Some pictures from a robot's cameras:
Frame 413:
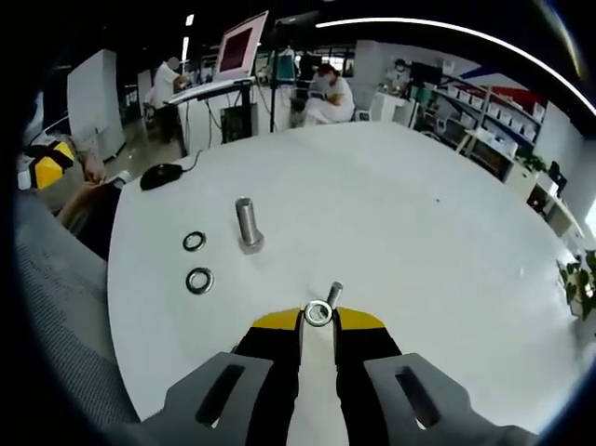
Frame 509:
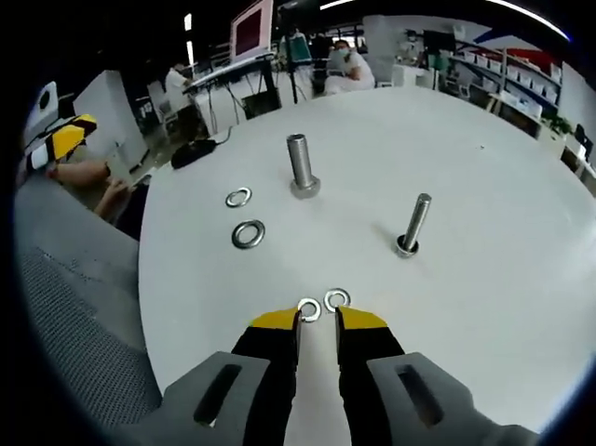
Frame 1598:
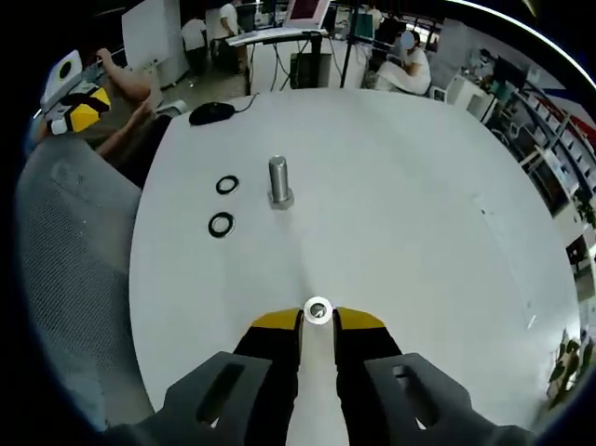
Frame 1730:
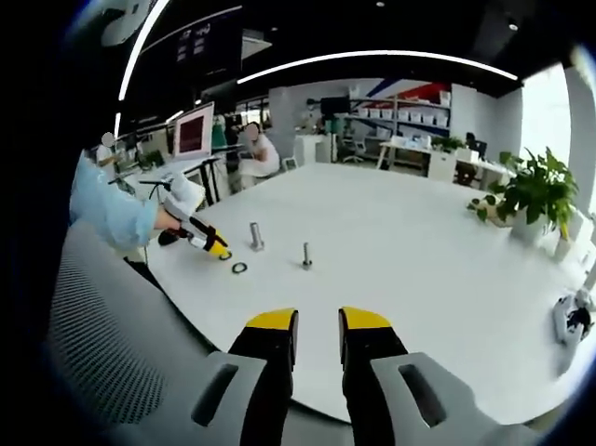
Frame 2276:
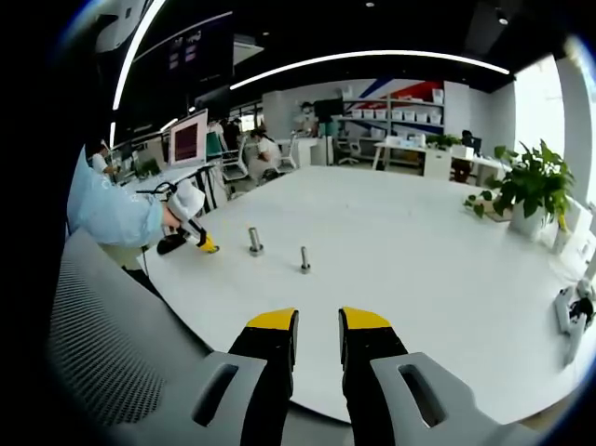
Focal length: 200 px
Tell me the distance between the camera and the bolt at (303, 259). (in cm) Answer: It's roughly 38.6 centimeters from the lens.
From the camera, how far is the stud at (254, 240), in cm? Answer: I'd say 43.9 centimeters.
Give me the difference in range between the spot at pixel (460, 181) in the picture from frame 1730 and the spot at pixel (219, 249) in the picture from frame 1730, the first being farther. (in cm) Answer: 253.7 centimeters more distance.
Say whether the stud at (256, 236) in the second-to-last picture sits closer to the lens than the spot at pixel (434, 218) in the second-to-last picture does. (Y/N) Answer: Y
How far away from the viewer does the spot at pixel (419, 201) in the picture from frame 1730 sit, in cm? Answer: 69.5 centimeters, roughly.
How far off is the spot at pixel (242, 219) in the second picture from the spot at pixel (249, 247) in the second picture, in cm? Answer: 4.2 centimeters
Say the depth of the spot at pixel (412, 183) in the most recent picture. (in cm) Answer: That's 90.6 centimeters.
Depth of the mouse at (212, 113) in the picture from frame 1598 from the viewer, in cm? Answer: 34.2 centimeters.
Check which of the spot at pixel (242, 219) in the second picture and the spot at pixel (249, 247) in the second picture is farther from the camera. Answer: The spot at pixel (242, 219) in the second picture is the farther one.
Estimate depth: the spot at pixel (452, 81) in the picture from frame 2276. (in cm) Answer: Approximately 305.1 centimeters.
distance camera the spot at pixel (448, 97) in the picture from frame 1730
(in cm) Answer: 327.9 centimeters.
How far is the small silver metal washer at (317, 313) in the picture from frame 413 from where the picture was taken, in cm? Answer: Estimated at 12.3 centimeters.
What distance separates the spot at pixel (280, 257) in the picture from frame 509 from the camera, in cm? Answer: It's 16.6 centimeters away.
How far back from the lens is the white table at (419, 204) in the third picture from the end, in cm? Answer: 26.1 centimeters or so.
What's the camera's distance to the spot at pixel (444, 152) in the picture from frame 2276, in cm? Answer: Approximately 229.8 centimeters.
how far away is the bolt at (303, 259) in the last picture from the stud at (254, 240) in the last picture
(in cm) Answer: Estimated: 13.4 centimeters.
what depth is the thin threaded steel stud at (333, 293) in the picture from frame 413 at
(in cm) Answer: 14.8 centimeters.
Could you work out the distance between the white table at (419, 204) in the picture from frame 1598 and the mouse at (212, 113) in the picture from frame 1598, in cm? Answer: About 44.0 centimeters.
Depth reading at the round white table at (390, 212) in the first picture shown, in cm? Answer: 30.7 centimeters from the camera.
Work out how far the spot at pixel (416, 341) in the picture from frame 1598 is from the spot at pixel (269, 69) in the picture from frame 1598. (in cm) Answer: Around 205.7 centimeters, point to point.
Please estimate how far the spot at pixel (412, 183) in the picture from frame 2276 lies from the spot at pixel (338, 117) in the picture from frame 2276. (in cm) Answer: My estimate is 505.5 centimeters.
